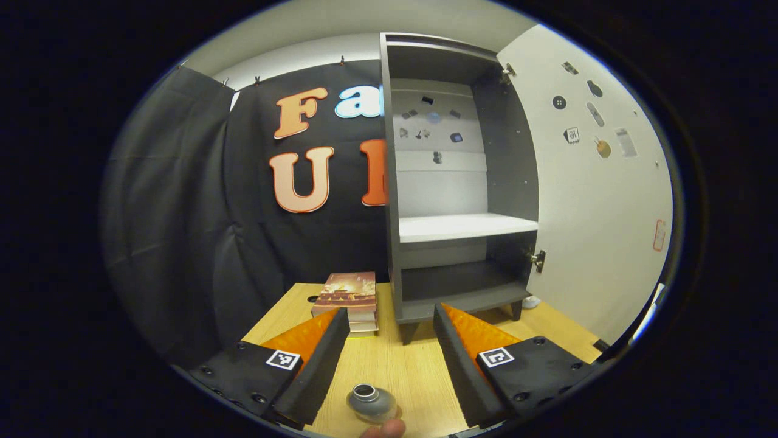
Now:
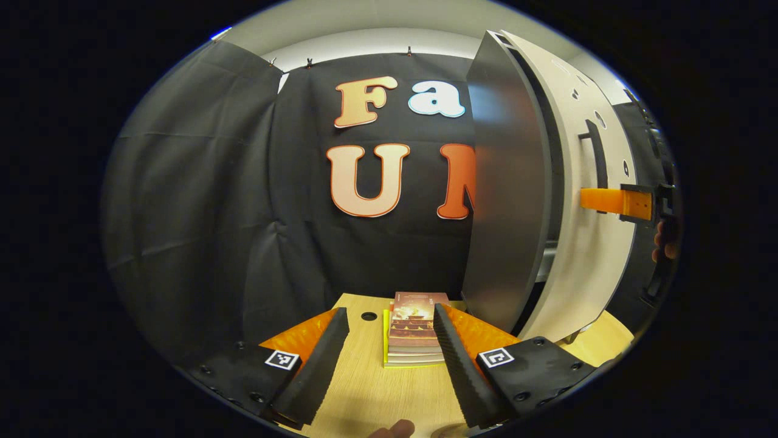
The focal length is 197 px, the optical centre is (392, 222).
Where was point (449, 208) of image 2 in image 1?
[372, 197]
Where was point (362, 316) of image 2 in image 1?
[308, 299]
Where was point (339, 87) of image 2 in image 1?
[279, 103]
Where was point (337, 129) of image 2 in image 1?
[276, 140]
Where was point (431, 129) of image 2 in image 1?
[353, 130]
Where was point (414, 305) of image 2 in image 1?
[342, 282]
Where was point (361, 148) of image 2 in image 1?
[295, 154]
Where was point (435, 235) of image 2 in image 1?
[361, 222]
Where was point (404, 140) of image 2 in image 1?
[331, 143]
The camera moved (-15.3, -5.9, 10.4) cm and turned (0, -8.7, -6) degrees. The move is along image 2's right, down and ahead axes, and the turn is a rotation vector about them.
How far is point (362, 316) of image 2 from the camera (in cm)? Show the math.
Match in image 1: (308, 299)
Lens distortion: too large to triangulate
Estimated depth ≈ 60.5 cm
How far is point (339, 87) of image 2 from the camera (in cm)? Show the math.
Match in image 1: (279, 103)
Lens distortion: too large to triangulate
Estimated depth ≈ 66.0 cm
